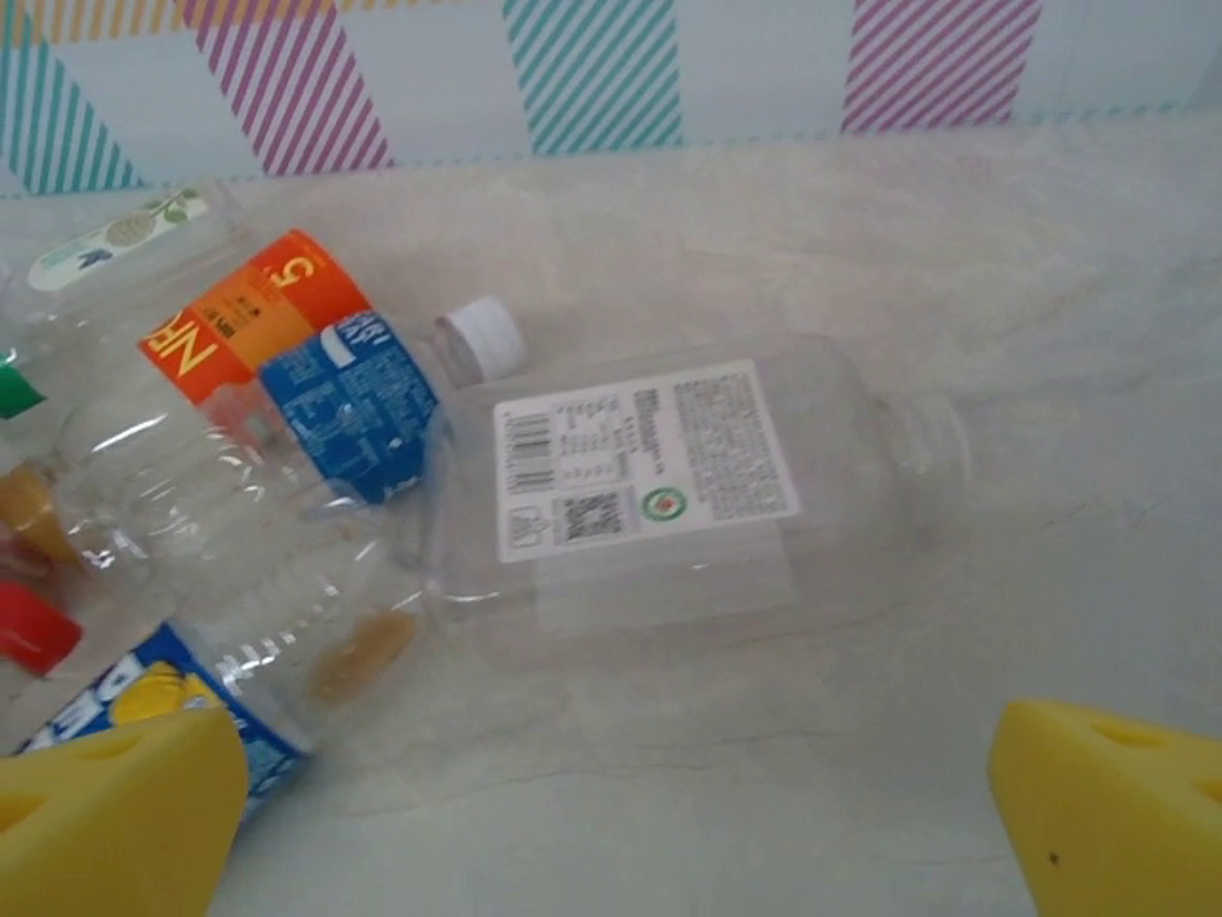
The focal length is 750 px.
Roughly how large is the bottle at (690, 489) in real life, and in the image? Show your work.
Actual size ~ 18.6 cm
Edge pixels: (424, 509), (969, 470)
Apparent size = sqrt((969 - 424)**2 + (509 - 470)**2) = 546 px
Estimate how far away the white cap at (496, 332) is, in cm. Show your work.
Actual size ~ 2.1 cm
Edge pixels: (470, 351), (514, 321)
Apparent size = sqrt((514 - 470)**2 + (351 - 321)**2) = 53 px
Depth = focal length * actual size / apparent size = 750 * 2.1 / 53 = 29.7 cm
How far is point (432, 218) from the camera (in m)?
0.40
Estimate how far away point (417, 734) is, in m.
0.23
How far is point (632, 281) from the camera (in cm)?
34.9
